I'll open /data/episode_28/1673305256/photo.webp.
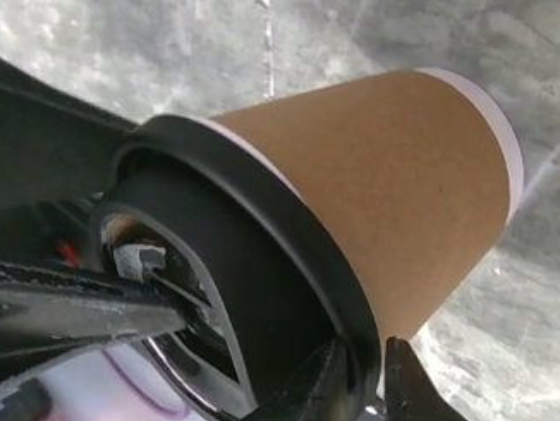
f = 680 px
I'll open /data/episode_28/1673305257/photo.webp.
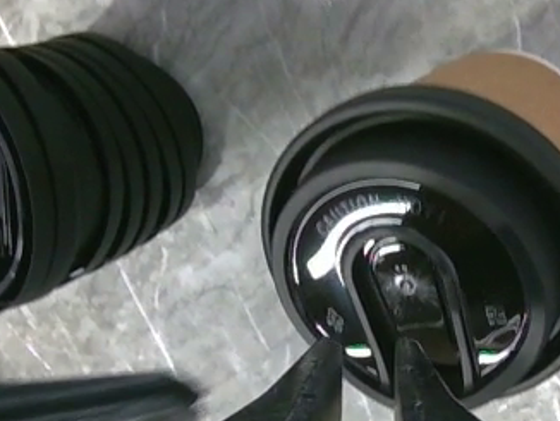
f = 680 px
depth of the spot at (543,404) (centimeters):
28
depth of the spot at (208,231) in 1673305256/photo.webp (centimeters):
14
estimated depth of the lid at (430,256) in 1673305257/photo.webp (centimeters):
15
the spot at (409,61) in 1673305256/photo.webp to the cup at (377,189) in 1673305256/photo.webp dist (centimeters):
8
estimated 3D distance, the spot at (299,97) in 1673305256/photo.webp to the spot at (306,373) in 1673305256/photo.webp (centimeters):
8
